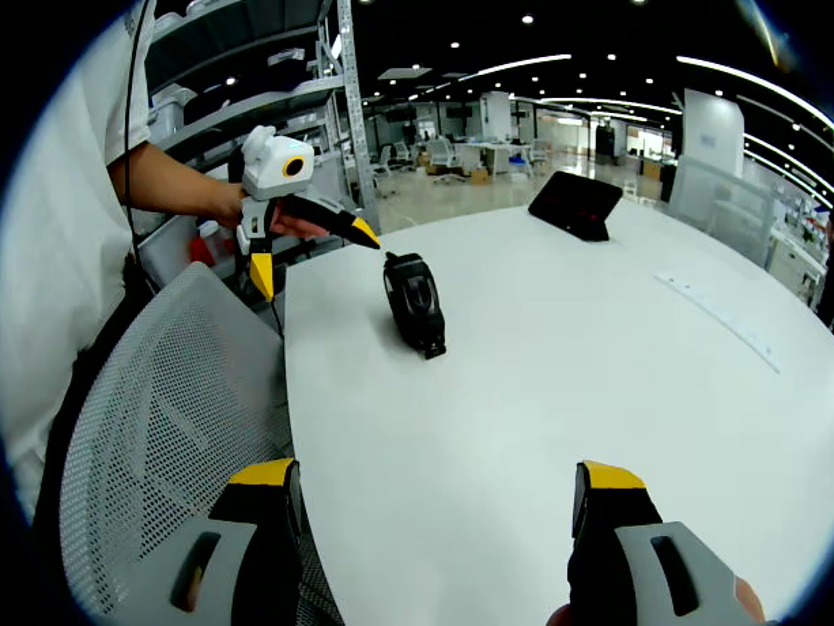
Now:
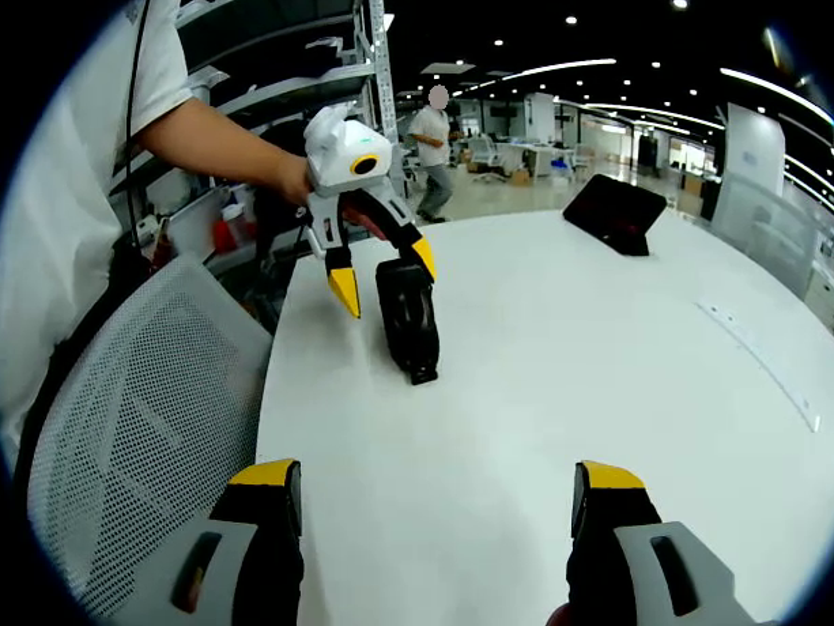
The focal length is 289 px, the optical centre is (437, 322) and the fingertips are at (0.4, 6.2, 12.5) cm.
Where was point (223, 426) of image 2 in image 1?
[248, 427]
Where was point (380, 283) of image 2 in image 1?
[390, 277]
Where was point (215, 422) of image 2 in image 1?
[240, 424]
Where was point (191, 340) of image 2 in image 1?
[210, 346]
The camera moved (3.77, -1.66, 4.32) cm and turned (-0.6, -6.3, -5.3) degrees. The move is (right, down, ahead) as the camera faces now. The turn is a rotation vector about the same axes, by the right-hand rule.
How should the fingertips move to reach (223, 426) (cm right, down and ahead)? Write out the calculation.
In image 1: (248, 427)
Lens distortion: too large to triangulate
Estimated depth ≈ 20.4 cm
Right of the camera ≈ -20.2 cm
Down from the camera ≈ 9.8 cm
Offset = (right, down, depth) - fingertips = (-20.2, 9.8, 20.4) - (0.4, 6.2, 12.5) = (-20.6, 3.6, 7.9) cm
Between the fingers? no
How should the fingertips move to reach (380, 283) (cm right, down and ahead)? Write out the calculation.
In image 1: (390, 277)
Lens distortion: small
Without the rotation = (390, 277) rotated by (0.6, 6.3, 5.3) degrees = (427, 272)
Disparity in x = 427 - 380 = 47 px
Pixels from centre = 427 - 437 = -10 px
Depth = (focal length × move right - pixels from centre × move ahead) / disparity = (289 × 3.77 - (-10) × 4.32) / 47 = (1089.53 - (-43.2)) / 47 = 1132.73 / 47 = 24.1 cm
Right of the camera ≈ -4.9 cm
Down from the camera ≈ -3.3 cm
Offset = (right, down, depth) - fingertips = (-4.9, -3.3, 24.1) - (0.4, 6.2, 12.5) = (-5.3, -9.5, 11.6) cm
Between the fingers? no
